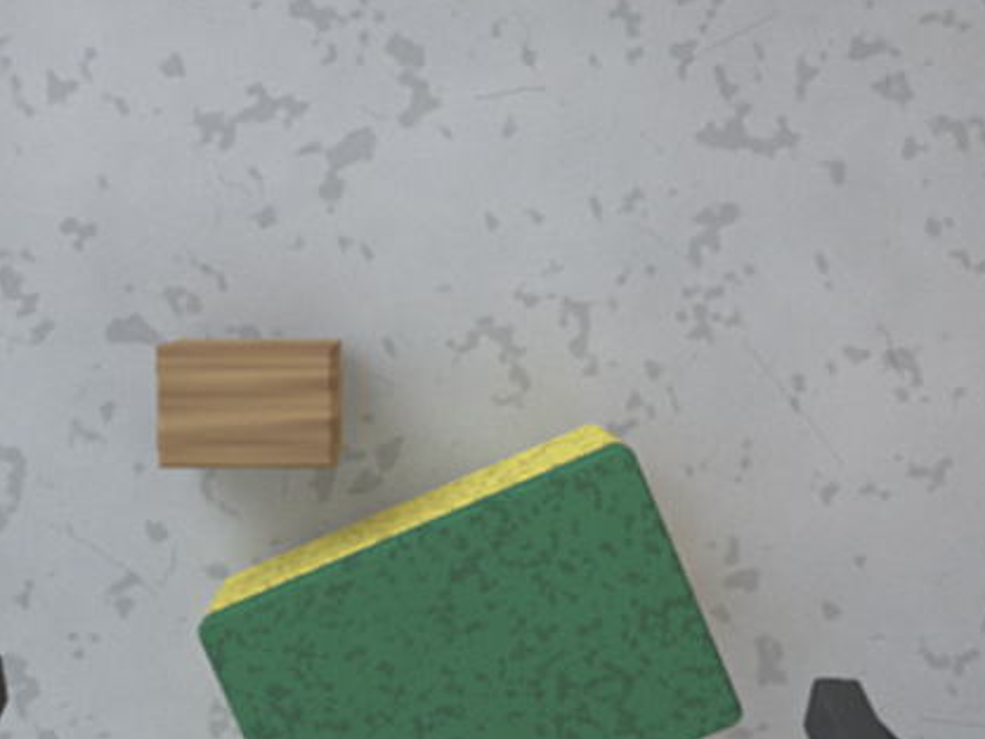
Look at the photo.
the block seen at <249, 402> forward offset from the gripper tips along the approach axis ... 3.4 inches
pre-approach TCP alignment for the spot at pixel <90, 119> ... left 2.7 inches, up 1.3 inches
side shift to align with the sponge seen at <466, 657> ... right 0.5 inches
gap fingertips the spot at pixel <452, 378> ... 4.6 inches
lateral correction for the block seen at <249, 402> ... left
